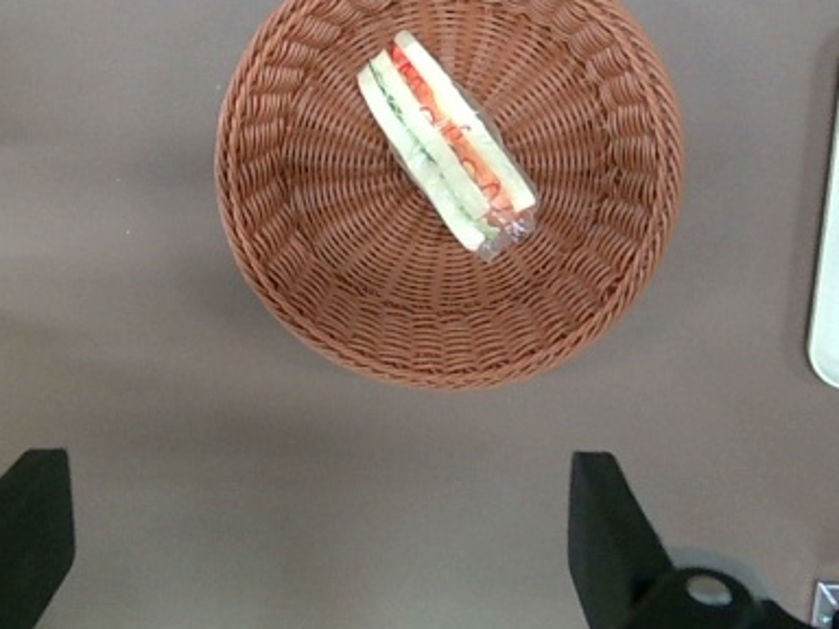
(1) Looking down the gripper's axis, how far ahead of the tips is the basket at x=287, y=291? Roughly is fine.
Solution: 40 cm more.
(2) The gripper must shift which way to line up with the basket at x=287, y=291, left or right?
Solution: I'd say left.
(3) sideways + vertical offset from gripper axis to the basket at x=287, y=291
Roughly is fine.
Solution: You'd move 5 cm left and 8 cm down.
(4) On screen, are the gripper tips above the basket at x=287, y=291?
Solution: No.
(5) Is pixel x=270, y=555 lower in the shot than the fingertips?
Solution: Yes.
